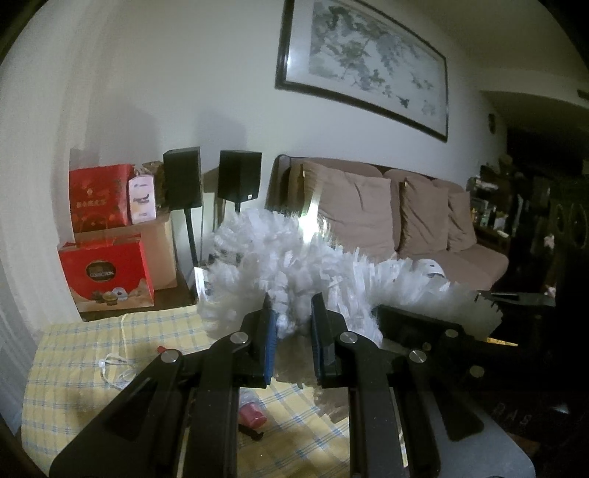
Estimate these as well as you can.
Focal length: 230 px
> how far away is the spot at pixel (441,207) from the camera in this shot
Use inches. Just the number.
53.7
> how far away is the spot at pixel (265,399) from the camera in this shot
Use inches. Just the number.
10.1
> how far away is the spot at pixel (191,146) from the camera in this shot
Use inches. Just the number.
38.3
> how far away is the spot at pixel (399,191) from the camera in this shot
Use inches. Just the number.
50.7
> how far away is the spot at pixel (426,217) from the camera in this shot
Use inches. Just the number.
51.1
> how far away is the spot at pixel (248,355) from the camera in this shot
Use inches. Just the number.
3.0
